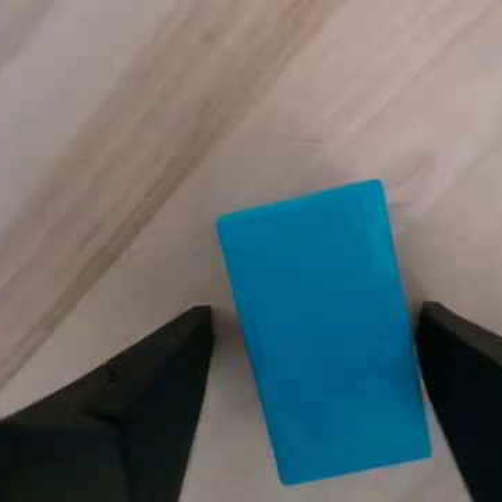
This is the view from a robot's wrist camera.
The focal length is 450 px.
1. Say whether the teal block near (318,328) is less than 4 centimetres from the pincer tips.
yes
